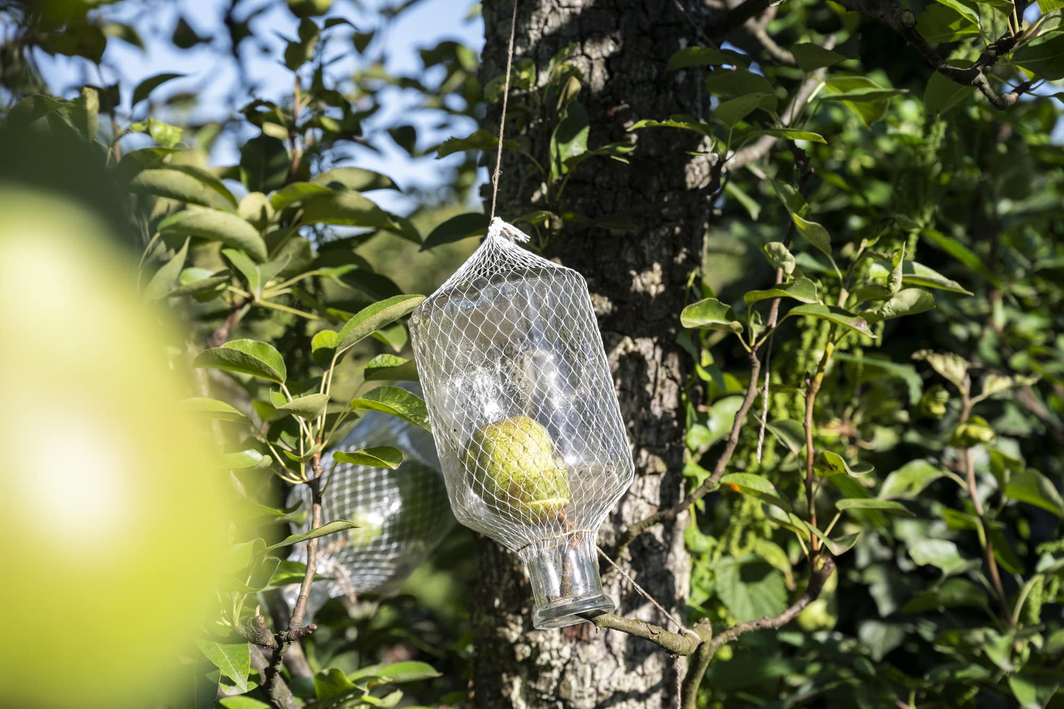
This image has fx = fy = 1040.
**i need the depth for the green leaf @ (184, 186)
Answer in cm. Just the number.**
74.2

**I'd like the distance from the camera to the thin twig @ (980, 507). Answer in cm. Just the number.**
93.5

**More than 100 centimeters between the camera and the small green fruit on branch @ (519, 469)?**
no

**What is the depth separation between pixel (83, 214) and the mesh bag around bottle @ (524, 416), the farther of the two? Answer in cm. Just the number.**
29.1

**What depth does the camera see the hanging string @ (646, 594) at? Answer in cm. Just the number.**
62.9

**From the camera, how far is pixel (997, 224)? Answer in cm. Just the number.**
110.6

